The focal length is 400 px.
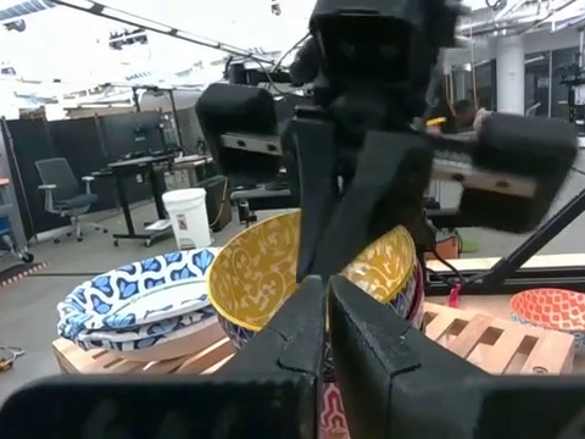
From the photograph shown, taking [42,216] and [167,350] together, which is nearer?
[167,350]

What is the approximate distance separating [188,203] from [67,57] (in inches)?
111.41

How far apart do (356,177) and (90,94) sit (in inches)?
223.65

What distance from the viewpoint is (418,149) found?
17.3 cm

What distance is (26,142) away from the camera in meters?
4.602

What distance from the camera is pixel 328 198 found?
176 mm

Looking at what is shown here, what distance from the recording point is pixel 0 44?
4.421 m

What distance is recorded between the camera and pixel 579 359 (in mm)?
525

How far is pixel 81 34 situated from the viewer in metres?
4.840

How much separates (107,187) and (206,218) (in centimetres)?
199.6

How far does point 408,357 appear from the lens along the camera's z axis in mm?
62

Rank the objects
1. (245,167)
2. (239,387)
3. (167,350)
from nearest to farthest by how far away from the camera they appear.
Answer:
(239,387), (245,167), (167,350)

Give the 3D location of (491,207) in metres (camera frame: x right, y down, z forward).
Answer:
(0.094, -0.005, 0.186)

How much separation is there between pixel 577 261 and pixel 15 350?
3119mm

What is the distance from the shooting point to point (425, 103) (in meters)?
0.202

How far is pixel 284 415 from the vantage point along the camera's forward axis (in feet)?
0.116

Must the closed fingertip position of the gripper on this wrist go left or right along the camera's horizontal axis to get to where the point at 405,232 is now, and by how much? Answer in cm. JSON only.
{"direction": "right", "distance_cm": 4.4}

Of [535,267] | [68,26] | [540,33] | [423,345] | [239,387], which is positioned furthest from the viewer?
[68,26]

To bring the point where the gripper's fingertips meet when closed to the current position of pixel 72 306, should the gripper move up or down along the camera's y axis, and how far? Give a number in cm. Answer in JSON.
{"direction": "down", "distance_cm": 5.8}

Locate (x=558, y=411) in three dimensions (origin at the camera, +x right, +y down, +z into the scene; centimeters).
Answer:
(2.4, 1.8, 3.6)

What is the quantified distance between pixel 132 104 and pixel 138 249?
2115mm

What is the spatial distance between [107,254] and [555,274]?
13.538 feet

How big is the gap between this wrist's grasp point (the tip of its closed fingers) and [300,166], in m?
0.087

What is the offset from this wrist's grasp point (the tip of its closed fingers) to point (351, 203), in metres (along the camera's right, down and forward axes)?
(0.016, -0.027, 0.060)

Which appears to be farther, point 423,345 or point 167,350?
point 167,350

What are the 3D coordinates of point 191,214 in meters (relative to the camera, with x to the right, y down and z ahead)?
(-0.939, -0.050, 3.675)

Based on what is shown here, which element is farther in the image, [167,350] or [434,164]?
[167,350]
